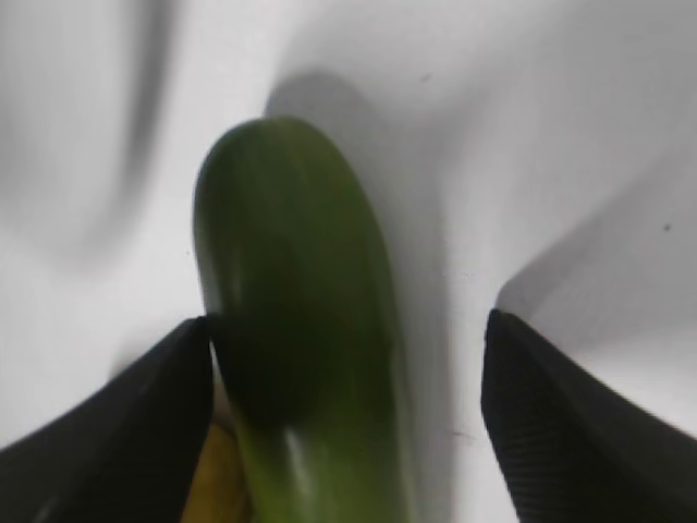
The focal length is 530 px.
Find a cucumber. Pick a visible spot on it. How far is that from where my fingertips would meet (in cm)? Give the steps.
Where the fingertips would meet: at (345, 353), depth ≈ 12.1 cm
Cucumber: at (291, 255), depth ≈ 10.1 cm
Forward = object depth − fingertip depth = 10.1 − 12.1 = -2.0 cm
Right of the fingertips ≈ -1.0 cm
Down from the fingertips ≈ -2.3 cm
Total distance = √(forward² + right² + down²) = √((-2.0)² + (-1.0)² + (-2.3)²) = 3.2 cm
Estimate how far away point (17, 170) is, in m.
0.157
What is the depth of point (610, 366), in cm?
12.0
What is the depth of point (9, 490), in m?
0.062
